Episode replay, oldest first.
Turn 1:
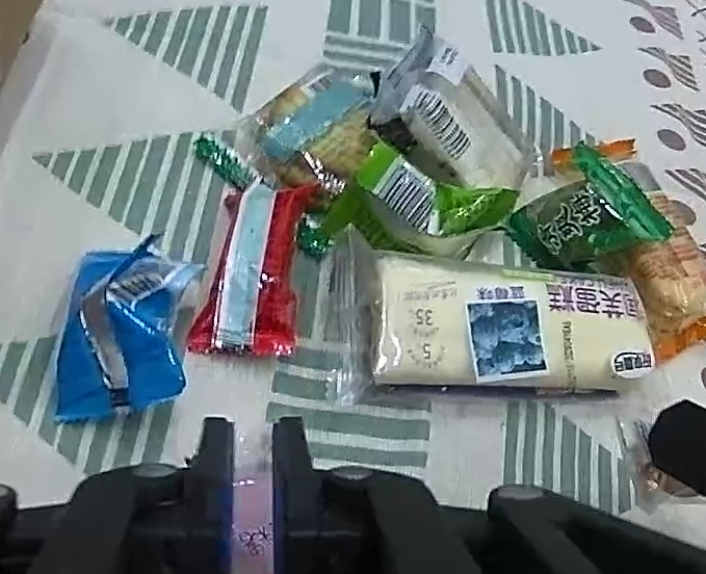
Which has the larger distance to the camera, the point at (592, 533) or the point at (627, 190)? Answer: The point at (627, 190).
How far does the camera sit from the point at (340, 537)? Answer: 3.9 inches.
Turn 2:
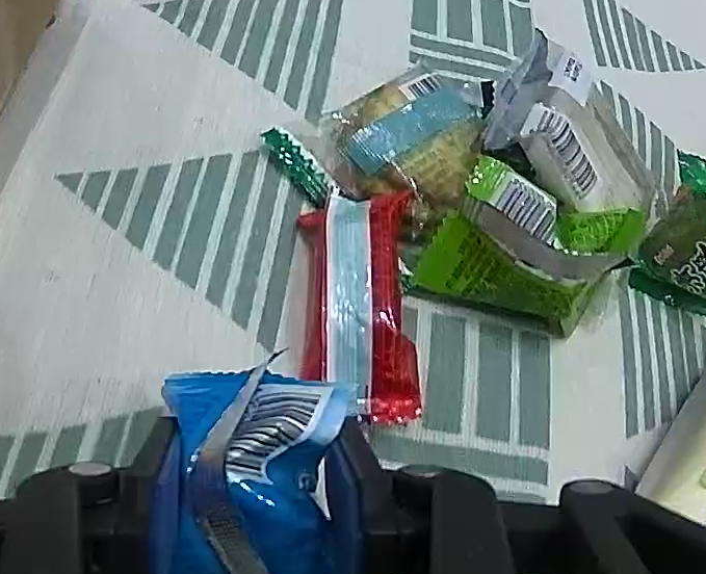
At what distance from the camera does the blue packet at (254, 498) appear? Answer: 5.0 inches.
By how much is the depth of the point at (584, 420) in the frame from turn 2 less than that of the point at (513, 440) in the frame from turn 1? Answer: 1.5 inches.
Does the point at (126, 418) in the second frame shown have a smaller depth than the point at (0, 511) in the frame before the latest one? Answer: Nope.
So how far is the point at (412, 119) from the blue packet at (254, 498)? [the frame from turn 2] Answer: 5.7 inches.
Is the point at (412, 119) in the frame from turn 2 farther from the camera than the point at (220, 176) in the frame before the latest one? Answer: Nope.
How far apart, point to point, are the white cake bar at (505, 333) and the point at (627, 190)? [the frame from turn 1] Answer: 3.6 inches.
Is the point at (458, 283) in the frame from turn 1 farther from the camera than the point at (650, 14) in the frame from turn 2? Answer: Nope.
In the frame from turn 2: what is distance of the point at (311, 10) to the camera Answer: 10.9 inches.
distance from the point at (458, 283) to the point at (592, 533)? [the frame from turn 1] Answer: 6.6 inches.
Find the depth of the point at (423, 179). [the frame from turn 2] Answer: 8.9 inches.
